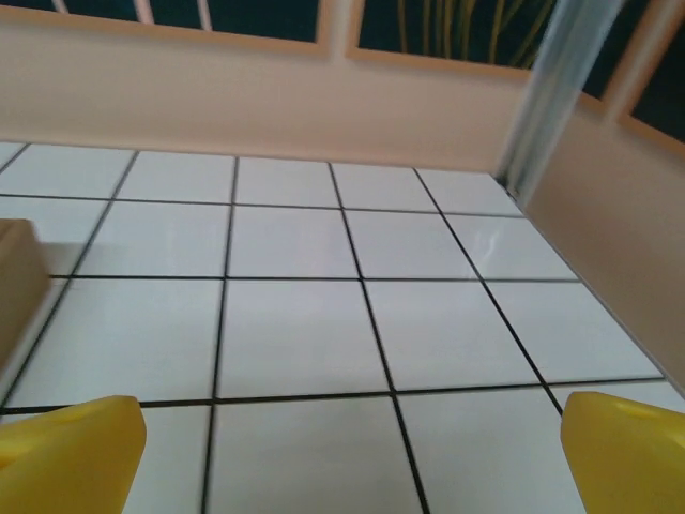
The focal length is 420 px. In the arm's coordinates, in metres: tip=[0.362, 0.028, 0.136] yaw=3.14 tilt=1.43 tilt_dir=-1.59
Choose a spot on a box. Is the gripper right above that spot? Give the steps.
Box: pixel (16, 284)
Spot straight below the gripper: below the picture
Gap right in the picture ≈ -0.173 m
Gap up in the picture ≈ 0.125 m
Picture right, in the arm's axes = (cos(yaw), sin(yaw)) = (cos(3.14), sin(3.14)) = (-1.000, 0.002)
Picture up, in the arm's axes = (-sin(yaw), cos(yaw)) = (-0.002, -1.000)
Move = gap right · picture right + gap up · picture up = -0.173 · (-1.000, 0.002) + 0.125 · (-0.002, -1.000) = (0.173, -0.125) m
Goal = tip + move = (0.362, 0.028) + (0.173, -0.125) = (0.535, -0.097) m
Length of the move = √(0.173² + (-0.125)²) = 0.213 m
Lined up (within 0.02 m)? 0.213 ≥ 0.02, so no
